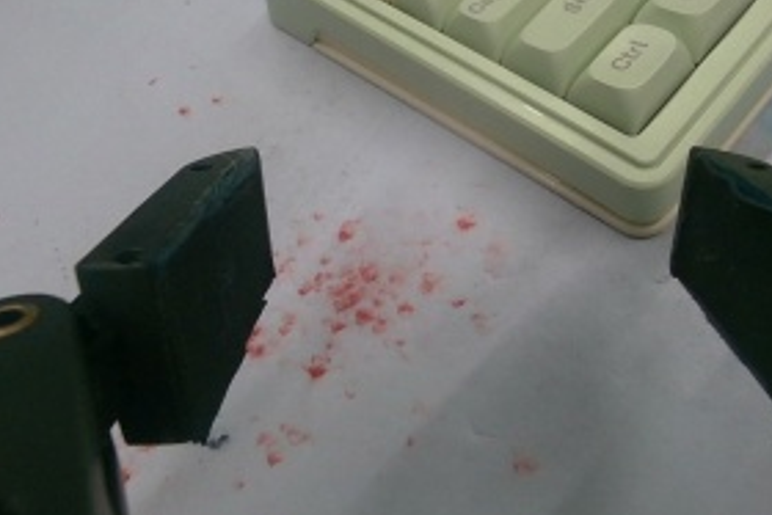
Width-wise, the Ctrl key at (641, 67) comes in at 2 cm.
